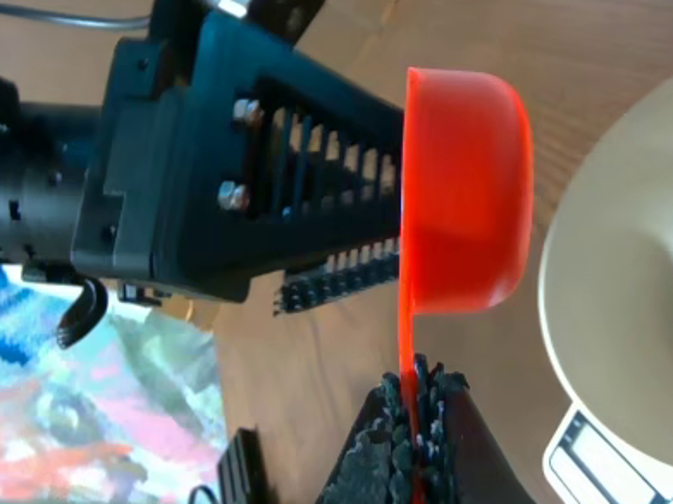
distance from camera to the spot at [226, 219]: 13 cm
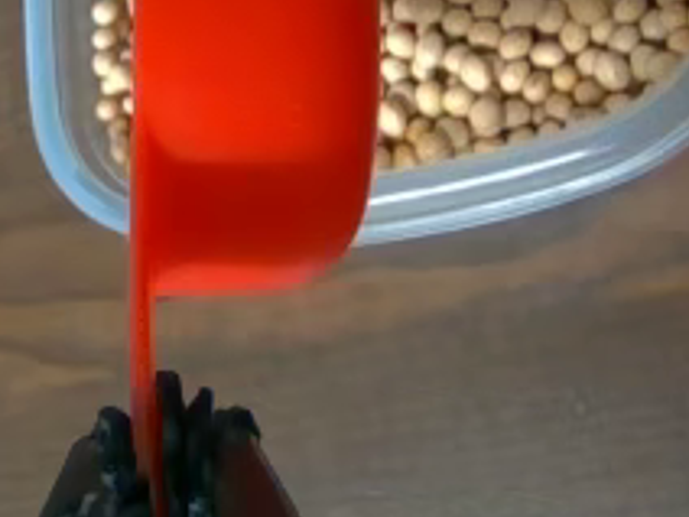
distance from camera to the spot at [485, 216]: 21 cm
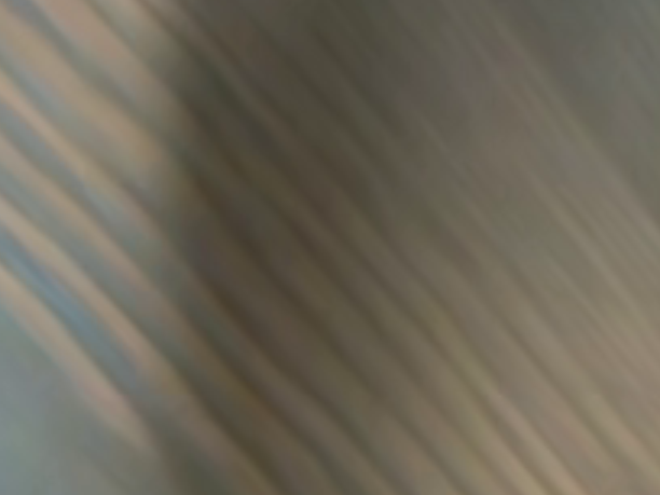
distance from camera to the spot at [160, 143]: 25 cm
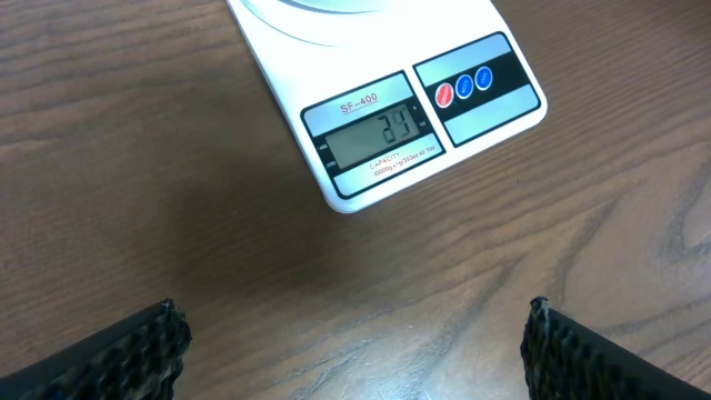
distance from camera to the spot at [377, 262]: 20 cm
